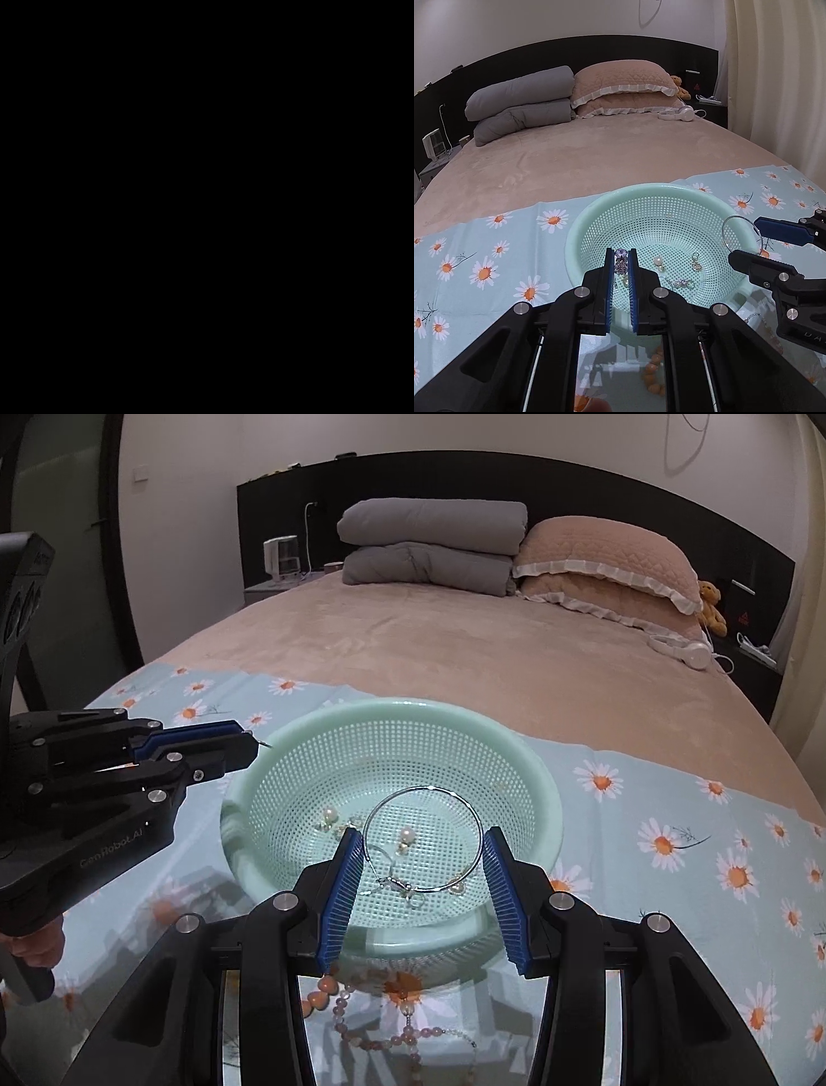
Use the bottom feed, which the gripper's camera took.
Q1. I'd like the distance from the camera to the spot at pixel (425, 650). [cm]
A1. ~58.1 cm.

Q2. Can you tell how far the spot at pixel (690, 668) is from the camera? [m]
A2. ~0.648 m.

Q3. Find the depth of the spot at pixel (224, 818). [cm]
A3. ~17.4 cm.

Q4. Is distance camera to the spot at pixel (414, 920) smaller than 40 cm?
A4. Yes.

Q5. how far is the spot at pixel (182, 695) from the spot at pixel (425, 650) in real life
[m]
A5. ~0.426 m.

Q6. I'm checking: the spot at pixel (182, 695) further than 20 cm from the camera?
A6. Yes.

